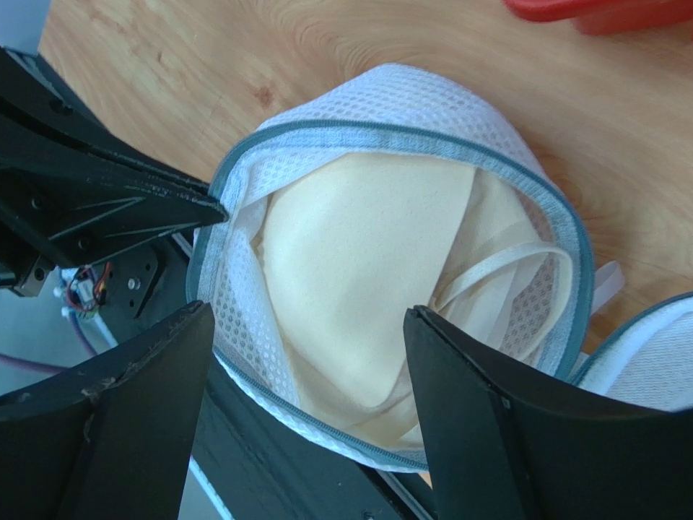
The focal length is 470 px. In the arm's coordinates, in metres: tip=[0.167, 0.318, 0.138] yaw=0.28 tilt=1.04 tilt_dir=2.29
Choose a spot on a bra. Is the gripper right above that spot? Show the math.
Bra: at (362, 260)
Going straight down, the gripper lands at: (376, 301)
Gap right in the image ≈ -0.005 m
Gap up in the image ≈ 0.017 m
Image right, in the arm's axes = (cos(yaw), sin(yaw)) = (cos(0.28), sin(0.28)) = (0.961, 0.276)
Image up, in the arm's axes = (-sin(yaw), cos(yaw)) = (-0.276, 0.961)
Move = gap right × image right + gap up × image up = -0.005 × (0.961, 0.276) + 0.017 × (-0.276, 0.961) = (-0.009, 0.015) m
New position = tip + move = (0.167, 0.318) + (-0.009, 0.015) = (0.158, 0.333) m
Distance to move = √((-0.009)² + 0.015²) = 0.017 m
Lined up (within 0.02 m)? 0.017 < 0.02, so yes
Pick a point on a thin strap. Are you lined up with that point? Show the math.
Thin strap: at (504, 257)
Going straight down, the gripper lands at: (376, 301)
Gap right in the image ≈ 0.046 m
Gap up in the image ≈ 0.017 m
Image right, in the arm's axes = (cos(yaw), sin(yaw)) = (cos(0.28), sin(0.28)) = (0.961, 0.276)
Image up, in the arm's axes = (-sin(yaw), cos(yaw)) = (-0.276, 0.961)
Move = gap right × image right + gap up × image up = 0.046 × (0.961, 0.276) + 0.017 × (-0.276, 0.961) = (0.040, 0.029) m
New position = tip + move = (0.167, 0.318) + (0.040, 0.029) = (0.207, 0.347) m
Distance to move = √(0.040² + 0.029²) = 0.049 m
Lined up (within 0.02 m)? 0.049 ≥ 0.02, so no
